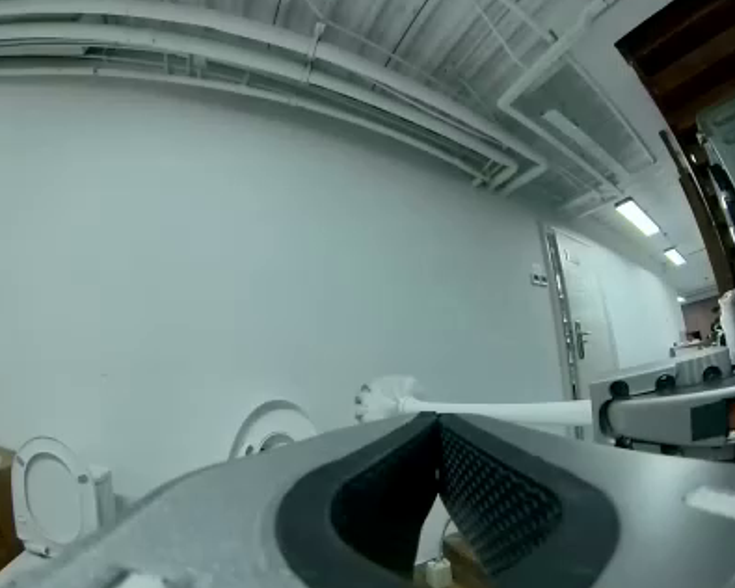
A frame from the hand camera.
Which object lies further away from the lens, the spot at (291, 380) or the spot at (663, 240)?
The spot at (663, 240).
Tell me how far into the scene the spot at (267, 105) sits, measured from the camera.
143 cm.
What distance is the spot at (399, 213) from the camera at?
159 cm.
Which is closer: the spot at (518, 26), the spot at (646, 317)?
The spot at (518, 26).
